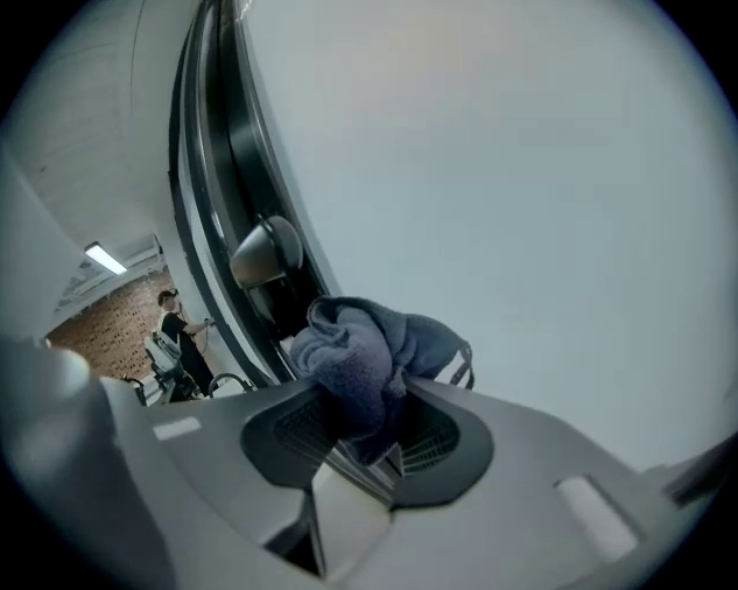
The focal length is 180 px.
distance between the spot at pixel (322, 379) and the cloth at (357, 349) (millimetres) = 24
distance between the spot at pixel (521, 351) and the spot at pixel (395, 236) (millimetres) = 112
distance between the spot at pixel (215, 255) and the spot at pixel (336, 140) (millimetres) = 197
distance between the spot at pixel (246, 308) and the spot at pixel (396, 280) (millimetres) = 189
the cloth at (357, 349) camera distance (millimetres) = 85
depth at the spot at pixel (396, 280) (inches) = 4.8
